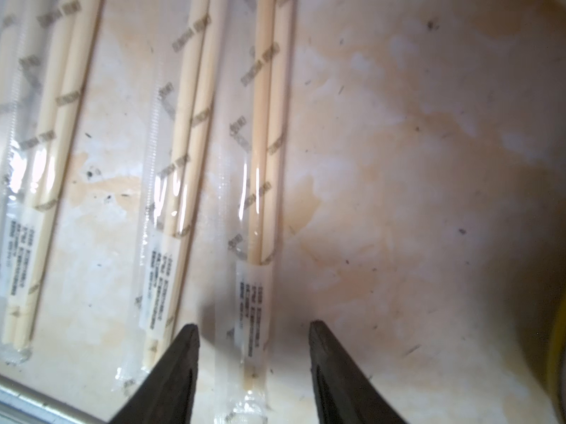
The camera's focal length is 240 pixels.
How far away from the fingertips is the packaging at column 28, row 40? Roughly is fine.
5 in.

